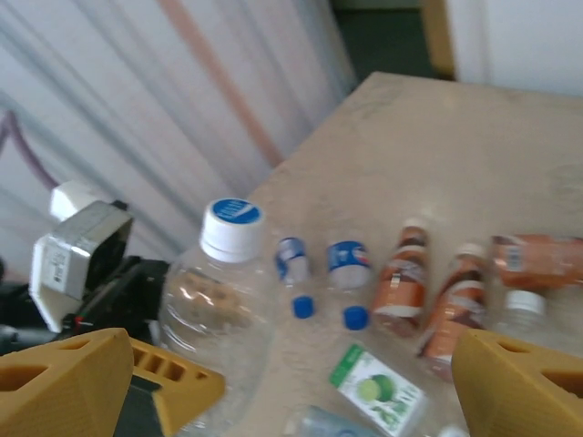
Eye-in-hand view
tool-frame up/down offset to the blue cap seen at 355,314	down 9.1 inches
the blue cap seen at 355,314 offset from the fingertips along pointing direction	10.6 inches
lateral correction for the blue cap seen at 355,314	right 3.0 inches
